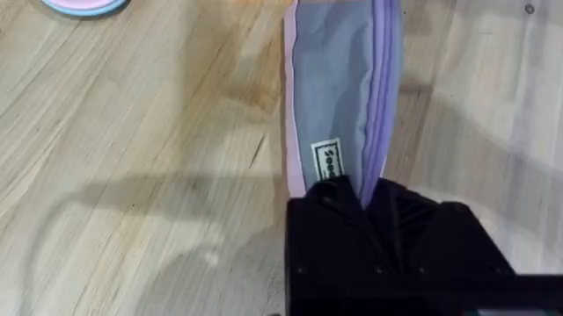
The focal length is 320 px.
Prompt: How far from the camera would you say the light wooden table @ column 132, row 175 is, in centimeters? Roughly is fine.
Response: 24 cm

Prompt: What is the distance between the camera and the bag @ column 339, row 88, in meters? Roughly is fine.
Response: 0.20 m

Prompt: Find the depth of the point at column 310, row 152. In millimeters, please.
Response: 218 mm

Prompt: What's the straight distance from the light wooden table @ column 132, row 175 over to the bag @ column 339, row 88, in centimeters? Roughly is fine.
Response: 16 cm

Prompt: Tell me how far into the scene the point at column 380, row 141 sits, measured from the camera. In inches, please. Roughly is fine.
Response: 7 in

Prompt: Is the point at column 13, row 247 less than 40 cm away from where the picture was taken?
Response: yes

